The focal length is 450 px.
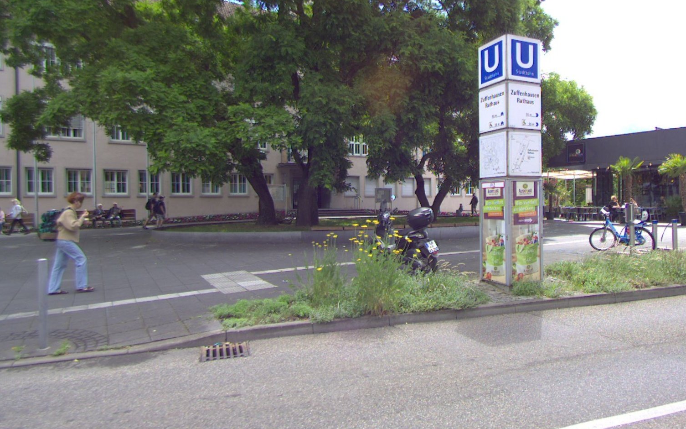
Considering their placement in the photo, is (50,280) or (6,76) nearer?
(50,280)

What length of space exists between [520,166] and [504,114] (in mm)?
863

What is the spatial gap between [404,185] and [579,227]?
2236cm

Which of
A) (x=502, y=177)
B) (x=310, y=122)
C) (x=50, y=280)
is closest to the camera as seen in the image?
(x=502, y=177)

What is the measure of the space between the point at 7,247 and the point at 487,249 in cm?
1393

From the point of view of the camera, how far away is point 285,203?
114ft

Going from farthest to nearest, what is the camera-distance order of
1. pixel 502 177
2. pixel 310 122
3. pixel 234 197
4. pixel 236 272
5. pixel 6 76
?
pixel 234 197
pixel 6 76
pixel 310 122
pixel 236 272
pixel 502 177

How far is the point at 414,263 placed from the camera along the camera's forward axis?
735cm

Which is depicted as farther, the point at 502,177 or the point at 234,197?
the point at 234,197

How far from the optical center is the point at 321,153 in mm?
12284

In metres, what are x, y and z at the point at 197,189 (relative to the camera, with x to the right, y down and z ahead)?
(-9.89, -1.64, 31.70)

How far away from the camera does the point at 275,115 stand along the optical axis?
11.6 m

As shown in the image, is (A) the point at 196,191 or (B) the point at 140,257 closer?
(B) the point at 140,257

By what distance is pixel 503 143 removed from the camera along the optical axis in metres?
7.04

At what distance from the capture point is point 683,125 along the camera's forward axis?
1972cm

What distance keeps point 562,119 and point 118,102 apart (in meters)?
17.5

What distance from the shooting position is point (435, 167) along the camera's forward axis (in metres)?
16.8

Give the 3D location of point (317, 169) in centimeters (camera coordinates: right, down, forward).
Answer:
(-68, -119, 1248)

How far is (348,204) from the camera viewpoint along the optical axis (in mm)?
37150

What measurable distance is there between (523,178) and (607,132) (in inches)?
756

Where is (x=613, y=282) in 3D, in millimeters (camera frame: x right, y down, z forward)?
(4535, 1103, 7172)

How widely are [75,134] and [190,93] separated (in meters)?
20.1

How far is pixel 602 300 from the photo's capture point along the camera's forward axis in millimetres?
6977
